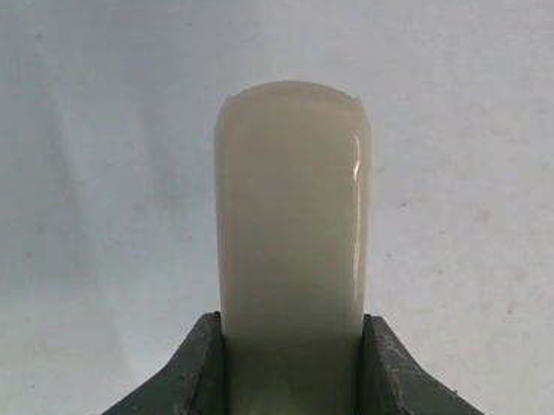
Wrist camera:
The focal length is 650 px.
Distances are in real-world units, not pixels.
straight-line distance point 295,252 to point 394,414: 3.8 cm
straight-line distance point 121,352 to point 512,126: 14.9 cm
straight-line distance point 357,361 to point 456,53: 12.6 cm
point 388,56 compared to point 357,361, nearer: Point 357,361
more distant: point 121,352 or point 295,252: Point 121,352
